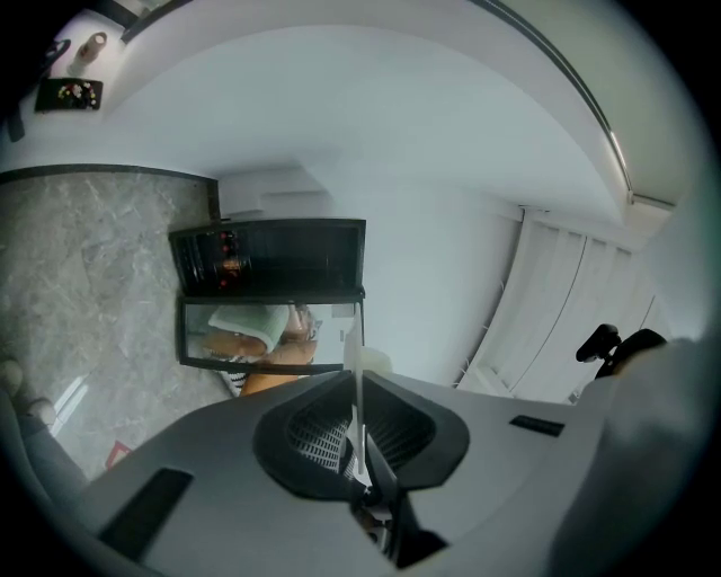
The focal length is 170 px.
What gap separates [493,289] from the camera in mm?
1498

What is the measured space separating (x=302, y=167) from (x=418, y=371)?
2.274 metres

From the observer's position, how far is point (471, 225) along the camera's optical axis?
1193 millimetres

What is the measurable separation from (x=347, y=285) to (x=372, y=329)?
767 millimetres

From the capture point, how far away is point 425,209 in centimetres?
110.3

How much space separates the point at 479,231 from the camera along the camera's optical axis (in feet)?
4.004

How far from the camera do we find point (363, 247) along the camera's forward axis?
73.3 cm

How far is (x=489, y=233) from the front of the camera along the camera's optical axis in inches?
48.85

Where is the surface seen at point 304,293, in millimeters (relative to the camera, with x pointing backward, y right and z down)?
(-771, -260, 29)

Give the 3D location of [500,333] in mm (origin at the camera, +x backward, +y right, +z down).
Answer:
(-1557, 1572, 512)

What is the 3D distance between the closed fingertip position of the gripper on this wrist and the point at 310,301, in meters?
0.688

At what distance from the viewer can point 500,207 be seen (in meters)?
1.139

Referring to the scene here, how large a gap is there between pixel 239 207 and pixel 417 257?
51.87 inches

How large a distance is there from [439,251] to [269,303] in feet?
4.018

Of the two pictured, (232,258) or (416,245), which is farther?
(416,245)

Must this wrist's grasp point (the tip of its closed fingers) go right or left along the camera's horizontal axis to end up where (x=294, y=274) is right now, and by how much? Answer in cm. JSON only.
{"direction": "left", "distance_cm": 39.4}

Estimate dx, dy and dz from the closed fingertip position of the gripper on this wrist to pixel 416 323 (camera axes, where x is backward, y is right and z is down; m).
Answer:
(-1.422, 0.515, 0.290)

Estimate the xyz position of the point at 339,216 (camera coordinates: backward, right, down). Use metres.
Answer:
(-1.065, -0.137, -0.465)

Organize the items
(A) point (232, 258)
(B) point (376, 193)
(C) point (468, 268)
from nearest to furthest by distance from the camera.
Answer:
(A) point (232, 258) → (B) point (376, 193) → (C) point (468, 268)

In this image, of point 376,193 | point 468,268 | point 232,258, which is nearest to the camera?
point 232,258

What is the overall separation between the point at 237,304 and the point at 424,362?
189.2 centimetres

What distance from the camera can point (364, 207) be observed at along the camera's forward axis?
1.058 meters

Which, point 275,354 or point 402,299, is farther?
point 402,299

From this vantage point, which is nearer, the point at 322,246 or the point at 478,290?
the point at 322,246

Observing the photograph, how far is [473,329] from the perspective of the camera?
1704 millimetres

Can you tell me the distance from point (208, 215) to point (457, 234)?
184.5 centimetres

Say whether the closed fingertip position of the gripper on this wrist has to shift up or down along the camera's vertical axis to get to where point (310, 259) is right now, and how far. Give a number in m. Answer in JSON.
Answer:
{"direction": "up", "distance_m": 0.225}
